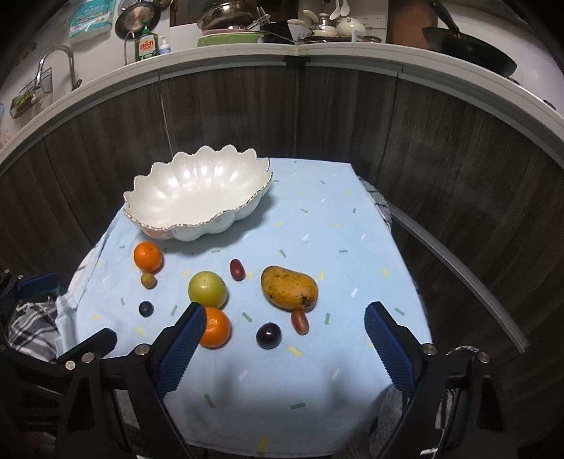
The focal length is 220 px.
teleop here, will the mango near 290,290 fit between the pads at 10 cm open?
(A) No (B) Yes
B
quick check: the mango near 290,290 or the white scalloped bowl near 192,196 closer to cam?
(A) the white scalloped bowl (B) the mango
B
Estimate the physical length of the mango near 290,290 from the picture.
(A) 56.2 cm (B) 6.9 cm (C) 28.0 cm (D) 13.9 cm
B
